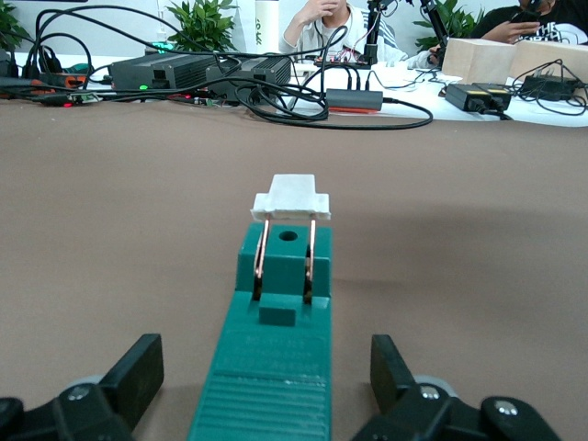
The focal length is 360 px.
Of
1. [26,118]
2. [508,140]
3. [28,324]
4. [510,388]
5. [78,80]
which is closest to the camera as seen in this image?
[510,388]

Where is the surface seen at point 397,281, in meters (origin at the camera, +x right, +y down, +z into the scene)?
(0.061, 0.034, 0.215)

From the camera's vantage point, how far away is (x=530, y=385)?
15.6cm

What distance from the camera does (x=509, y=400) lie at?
0.321 feet

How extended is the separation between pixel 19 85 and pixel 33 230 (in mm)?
502

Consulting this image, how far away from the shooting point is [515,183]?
1.126 feet

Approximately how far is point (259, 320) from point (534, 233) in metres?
0.232

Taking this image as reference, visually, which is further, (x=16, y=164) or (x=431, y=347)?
(x=16, y=164)

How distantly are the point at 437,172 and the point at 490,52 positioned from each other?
0.673 metres

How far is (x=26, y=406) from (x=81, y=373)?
0.068ft

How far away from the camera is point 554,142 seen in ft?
1.501

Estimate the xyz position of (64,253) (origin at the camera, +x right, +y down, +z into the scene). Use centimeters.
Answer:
(-15.2, 1.9, 23.1)

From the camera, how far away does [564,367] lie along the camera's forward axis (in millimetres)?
164

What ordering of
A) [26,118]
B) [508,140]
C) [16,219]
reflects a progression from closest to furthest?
[16,219]
[508,140]
[26,118]

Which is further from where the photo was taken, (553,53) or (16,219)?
(553,53)

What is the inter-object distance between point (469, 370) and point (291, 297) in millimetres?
89

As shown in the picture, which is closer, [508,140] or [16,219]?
[16,219]

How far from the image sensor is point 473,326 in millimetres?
185

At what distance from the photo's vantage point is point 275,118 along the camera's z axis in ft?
1.646

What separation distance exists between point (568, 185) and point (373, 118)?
26.3 cm

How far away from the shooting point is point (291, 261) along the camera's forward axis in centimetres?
15.3

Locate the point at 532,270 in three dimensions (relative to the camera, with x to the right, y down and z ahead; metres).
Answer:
(0.151, 0.030, 0.227)

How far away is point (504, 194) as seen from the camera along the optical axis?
1.058ft
